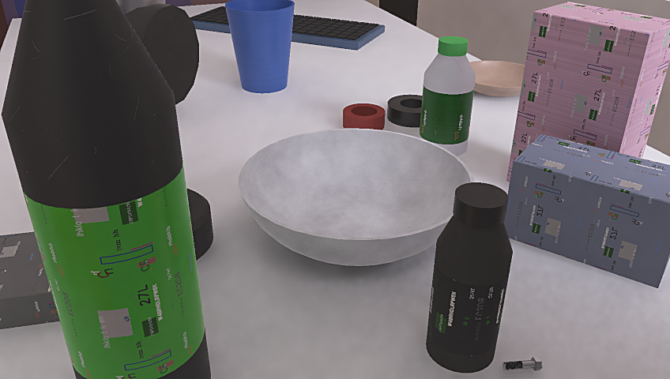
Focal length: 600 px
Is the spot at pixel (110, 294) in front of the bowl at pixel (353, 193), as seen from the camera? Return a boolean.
true
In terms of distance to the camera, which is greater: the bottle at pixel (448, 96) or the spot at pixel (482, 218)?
the bottle at pixel (448, 96)
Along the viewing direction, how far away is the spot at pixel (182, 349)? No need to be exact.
approximately 0.33 metres
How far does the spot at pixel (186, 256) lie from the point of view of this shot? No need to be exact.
approximately 0.32 metres
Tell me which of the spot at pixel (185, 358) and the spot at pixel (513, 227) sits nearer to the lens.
the spot at pixel (185, 358)
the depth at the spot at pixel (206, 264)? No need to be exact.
approximately 0.48 metres
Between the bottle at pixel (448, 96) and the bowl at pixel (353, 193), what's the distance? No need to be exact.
approximately 0.15 metres
